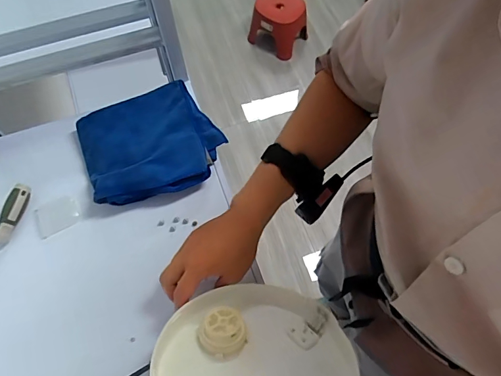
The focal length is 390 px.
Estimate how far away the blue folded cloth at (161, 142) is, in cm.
60.7
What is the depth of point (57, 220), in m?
0.583
